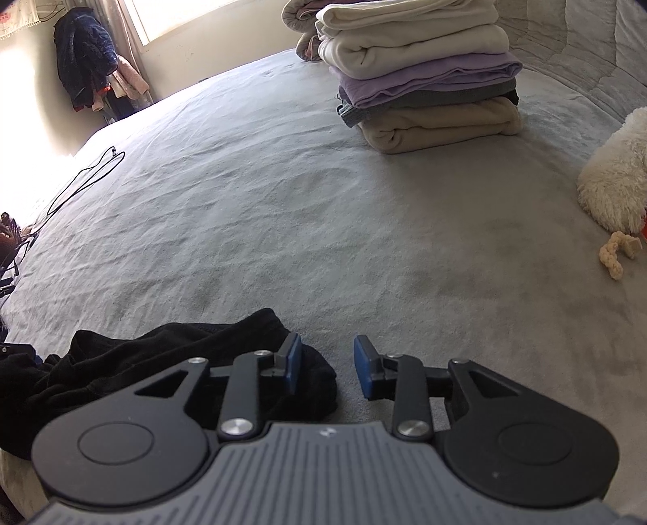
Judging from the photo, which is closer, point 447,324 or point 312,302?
point 447,324

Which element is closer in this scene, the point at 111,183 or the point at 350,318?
the point at 350,318

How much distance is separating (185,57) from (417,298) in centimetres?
269.7

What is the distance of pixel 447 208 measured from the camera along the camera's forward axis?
0.226 metres

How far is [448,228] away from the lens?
0.211 metres

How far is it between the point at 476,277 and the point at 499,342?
0.156ft

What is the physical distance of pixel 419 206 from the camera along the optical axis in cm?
23.5

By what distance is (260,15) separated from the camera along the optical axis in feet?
5.403

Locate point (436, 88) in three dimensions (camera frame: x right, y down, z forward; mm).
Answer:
(102, -164, 226)

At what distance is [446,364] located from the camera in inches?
5.83

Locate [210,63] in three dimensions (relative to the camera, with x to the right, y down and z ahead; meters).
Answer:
(-0.944, -1.672, 1.903)

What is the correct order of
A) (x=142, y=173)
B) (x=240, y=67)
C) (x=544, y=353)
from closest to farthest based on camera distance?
(x=544, y=353) → (x=142, y=173) → (x=240, y=67)

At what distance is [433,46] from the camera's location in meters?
0.196

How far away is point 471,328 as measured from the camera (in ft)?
0.516

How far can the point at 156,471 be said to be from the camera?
3.9 centimetres

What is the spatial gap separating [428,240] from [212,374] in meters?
0.174

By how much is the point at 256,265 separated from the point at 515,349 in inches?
7.62

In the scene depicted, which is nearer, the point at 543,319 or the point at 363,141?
the point at 543,319

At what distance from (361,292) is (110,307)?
0.255 meters

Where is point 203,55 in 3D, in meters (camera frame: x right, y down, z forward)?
(-0.992, -1.730, 1.842)

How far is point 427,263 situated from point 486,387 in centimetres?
13.0

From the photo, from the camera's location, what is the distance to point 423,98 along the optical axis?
24.5 cm

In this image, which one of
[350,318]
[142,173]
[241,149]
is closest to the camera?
[350,318]
